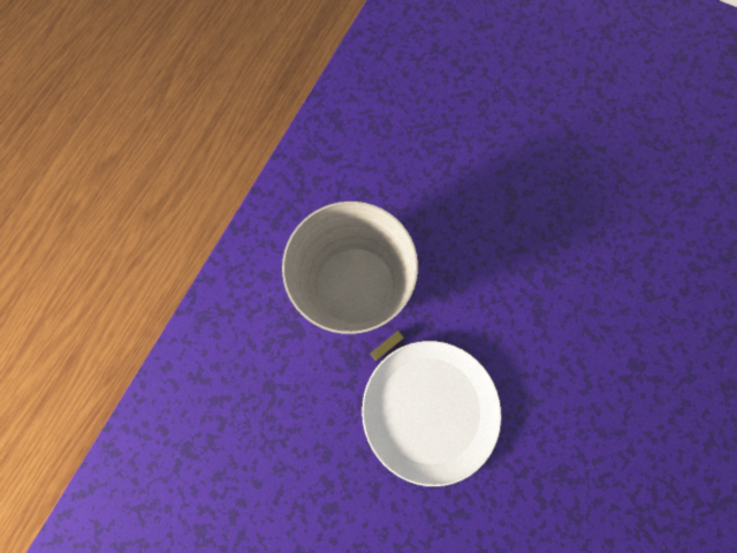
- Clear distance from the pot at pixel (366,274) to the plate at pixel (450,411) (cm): 4.9 centimetres
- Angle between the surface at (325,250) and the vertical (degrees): 11°
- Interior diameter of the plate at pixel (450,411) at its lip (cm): 18.1 centimetres
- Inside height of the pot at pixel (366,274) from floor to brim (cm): 13.1 centimetres
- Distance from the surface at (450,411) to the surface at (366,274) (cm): 22.4 centimetres
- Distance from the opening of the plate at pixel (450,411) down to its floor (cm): 1.5 centimetres
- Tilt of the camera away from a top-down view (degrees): 11°
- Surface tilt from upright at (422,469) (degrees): 66°
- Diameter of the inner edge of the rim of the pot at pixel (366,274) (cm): 15.0 centimetres
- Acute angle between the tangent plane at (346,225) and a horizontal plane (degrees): 81°
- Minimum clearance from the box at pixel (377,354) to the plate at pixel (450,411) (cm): 0.5 centimetres
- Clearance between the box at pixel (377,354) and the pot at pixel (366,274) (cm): 2.9 centimetres
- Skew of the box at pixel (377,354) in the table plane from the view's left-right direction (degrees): 39°
